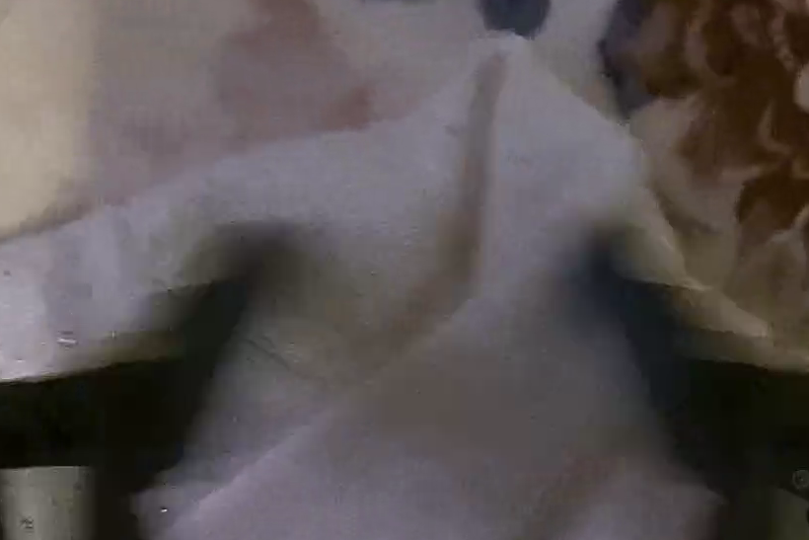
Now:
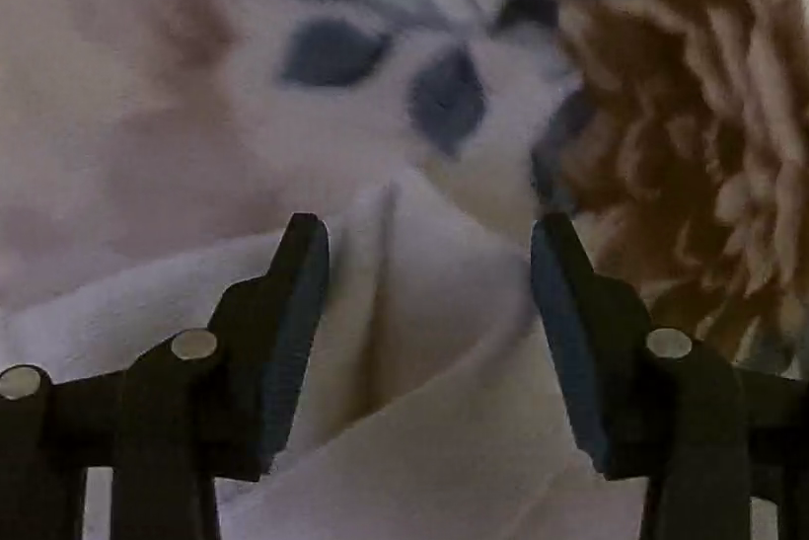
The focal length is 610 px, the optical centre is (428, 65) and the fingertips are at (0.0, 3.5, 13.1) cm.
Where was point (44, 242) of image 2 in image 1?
[160, 149]
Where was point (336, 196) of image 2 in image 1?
[420, 87]
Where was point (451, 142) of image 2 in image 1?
[521, 35]
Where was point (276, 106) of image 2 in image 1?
[362, 14]
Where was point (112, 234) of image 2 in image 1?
[223, 134]
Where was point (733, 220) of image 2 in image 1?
out of view
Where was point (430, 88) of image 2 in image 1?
out of view
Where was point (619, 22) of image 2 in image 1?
out of view
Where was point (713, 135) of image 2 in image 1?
[780, 24]
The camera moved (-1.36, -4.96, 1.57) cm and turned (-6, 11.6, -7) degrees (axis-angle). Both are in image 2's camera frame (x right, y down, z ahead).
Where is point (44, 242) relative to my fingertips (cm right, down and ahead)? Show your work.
Same point in image 1: (160, 149)
Lens distortion: too large to triangulate
Estimated depth ≈ 13.2 cm
Right of the camera ≈ -10.1 cm
Down from the camera ≈ 4.6 cm
From the fingertips = (right, down, depth) - fingertips = (-10.1, 4.6, 13.2) - (0.0, 3.5, 13.1) = (-10.1, 1.1, 0.1) cm
Between the fingers? no
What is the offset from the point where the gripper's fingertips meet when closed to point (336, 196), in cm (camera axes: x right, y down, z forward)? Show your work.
Same point in image 1: (420, 87)
Lens distortion: small
With the camera's turn undone = (420, 87) rotated by (6, -11.6, 7) degrees = (296, 14)
Disparity in y = 14 - 196 = -182 px
Pixels from centre = 14 - 65 = -51 px
Depth = (focal length × move down - pixels from centre × move ahead) / disparity = (610 × (-4.96) - (-51) × 1.57) / (-182) = (-3025.6 - (-80.07)) / (-182) = -2945.53 / (-182) = 16.2 cm
Right of the camera = (x - centre x) × depth / focal length = (336 - 428) × 16.2 / 610 = -2.4 cm
Down from the camera = (y - centre y) × depth / focal length = (196 - 65) × 16.2 / 610 = 3.5 cm
From the fingertips = (right, down, depth) - fingertips = (-2.4, 3.5, 16.2) - (0.0, 3.5, 13.1) = (-2.4, 0.0, 3.1) cm
Between the fingers? no
